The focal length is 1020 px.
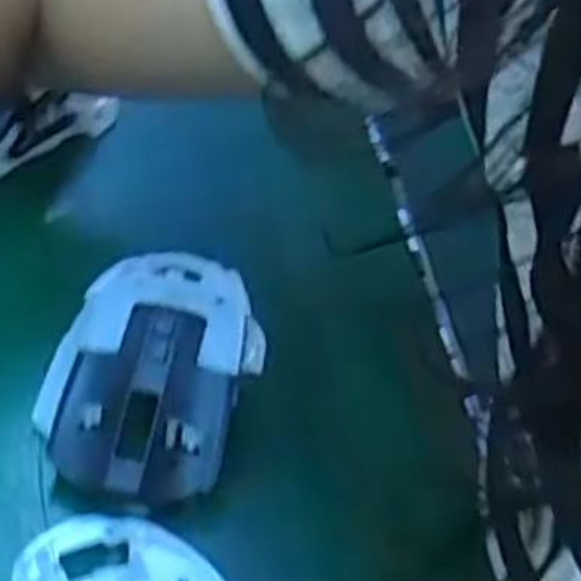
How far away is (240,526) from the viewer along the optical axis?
0.329m

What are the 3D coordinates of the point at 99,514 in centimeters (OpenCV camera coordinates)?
(-5.9, 7.0, 30.9)

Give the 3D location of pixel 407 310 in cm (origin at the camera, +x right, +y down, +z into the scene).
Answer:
(4.1, 0.8, 37.7)

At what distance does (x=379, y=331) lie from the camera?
0.376 metres

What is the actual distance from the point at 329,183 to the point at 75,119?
131mm

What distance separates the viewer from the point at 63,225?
43.3 centimetres

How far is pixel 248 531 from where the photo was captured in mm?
328

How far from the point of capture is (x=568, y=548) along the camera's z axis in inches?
9.69

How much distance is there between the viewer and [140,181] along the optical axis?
1.428ft

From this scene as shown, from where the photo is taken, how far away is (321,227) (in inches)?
15.34

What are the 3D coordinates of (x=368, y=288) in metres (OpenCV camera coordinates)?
(0.028, 0.000, 0.382)

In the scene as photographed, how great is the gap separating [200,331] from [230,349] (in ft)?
0.038

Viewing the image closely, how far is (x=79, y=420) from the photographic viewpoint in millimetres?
324

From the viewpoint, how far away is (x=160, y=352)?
32.2 cm
